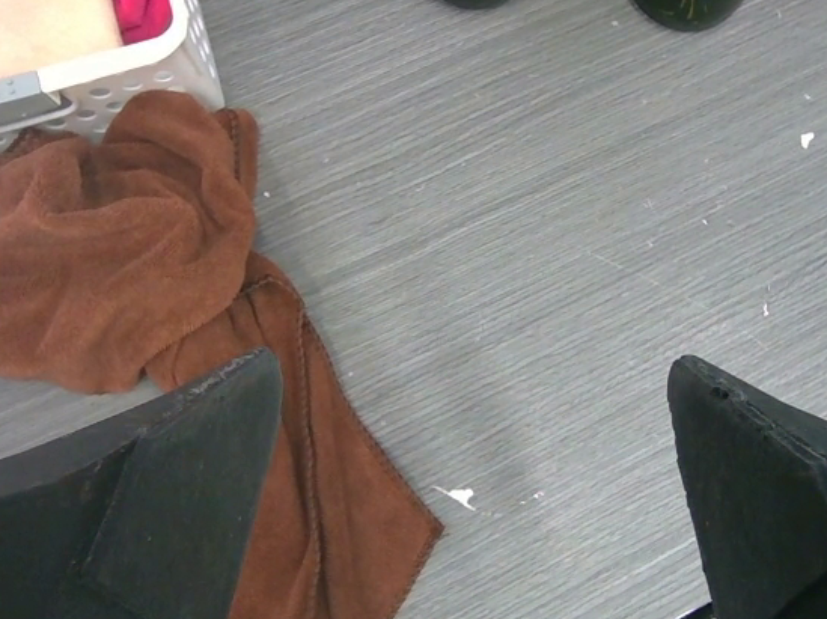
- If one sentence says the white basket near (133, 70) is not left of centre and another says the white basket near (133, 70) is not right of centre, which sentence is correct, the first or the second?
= the second
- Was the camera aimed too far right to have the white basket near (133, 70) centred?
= yes
